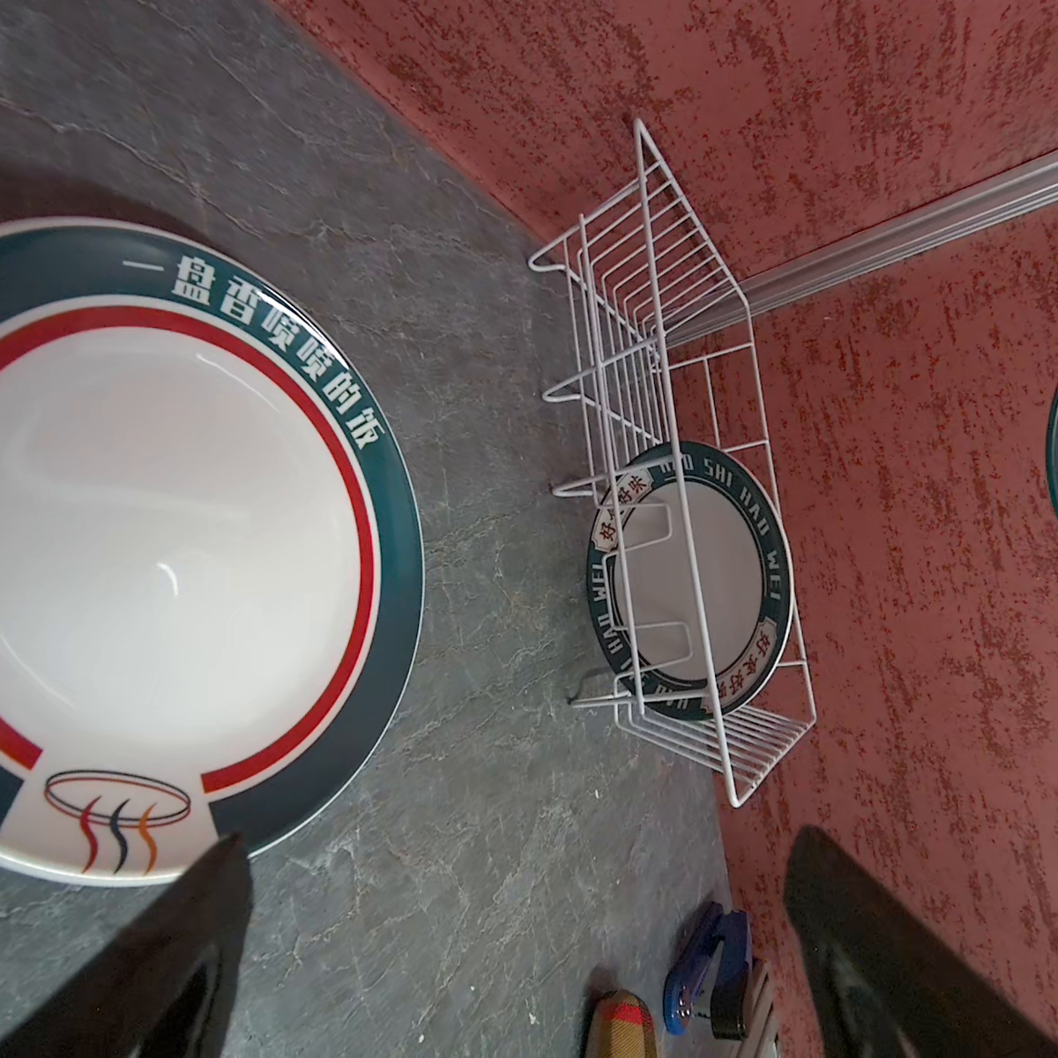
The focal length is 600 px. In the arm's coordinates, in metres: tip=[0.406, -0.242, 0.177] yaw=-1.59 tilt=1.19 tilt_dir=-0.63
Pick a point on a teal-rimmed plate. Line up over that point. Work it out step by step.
Teal-rimmed plate: pixel (157, 578)
Spot straight below the gripper: (102, 840)
Offset right in the picture ≈ 0.007 m
Offset up in the picture ≈ 0.077 m
Picture right, in the arm's axes = (cos(yaw), sin(yaw)) = (cos(-1.59), sin(-1.59)) = (-0.019, -1.000)
Picture up, in the arm's axes = (-sin(yaw), cos(yaw)) = (1.000, -0.019)
Move = offset right × picture right + offset up × picture up = 0.007 × (-0.019, -1.000) + 0.077 × (1.000, -0.019) = (0.077, -0.008) m
New position = tip + move = (0.406, -0.242) + (0.077, -0.008) = (0.483, -0.250) m
Distance to move = √(0.077² + (-0.008)²) = 0.077 m
Lined up before the move (within 0.02 m)? 0.077 ≥ 0.02, so no
